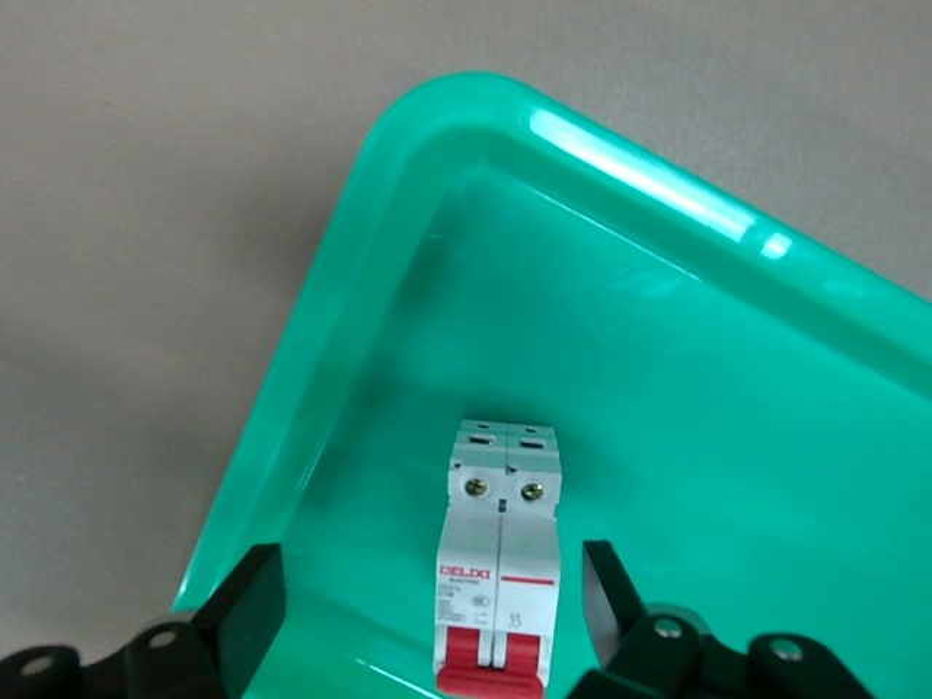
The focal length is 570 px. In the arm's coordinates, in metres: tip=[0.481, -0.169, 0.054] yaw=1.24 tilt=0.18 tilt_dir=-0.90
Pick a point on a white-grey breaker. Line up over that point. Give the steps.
White-grey breaker: at (495, 575)
Going straight down, the gripper lands at: (432, 556)
Error right in the image ≈ 0.018 m
Error up in the image ≈ 0.000 m
Image right, in the arm's axes = (cos(yaw), sin(yaw)) = (cos(1.24), sin(1.24)) = (0.325, 0.946)
Image up, in the arm's axes = (-sin(yaw), cos(yaw)) = (-0.946, 0.325)
Move = error right × image right + error up × image up = 0.018 × (0.325, 0.946) + 0.000 × (-0.946, 0.325) = (0.006, 0.017) m
Goal = tip + move = (0.481, -0.169) + (0.006, 0.017) = (0.487, -0.152) m
Length of the move = √(0.006² + 0.017²) = 0.018 m
Lined up before moving (within 0.02 m)? 0.018 < 0.02, so yes
